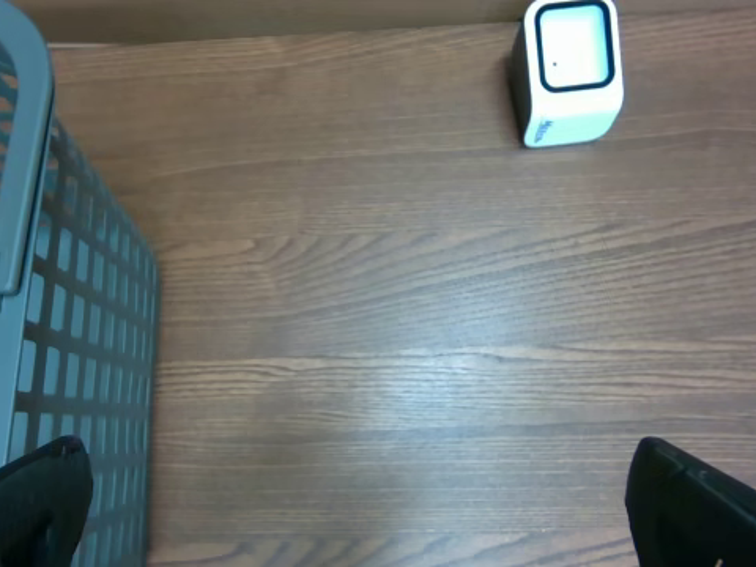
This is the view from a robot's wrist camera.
Projected onto the approach axis, the distance from the fingertips to the grey basket near (3, 281) comes to 13 cm.
With respect to the gripper tips, the lateral displacement of the grey basket near (3, 281) is 15 cm to the left.
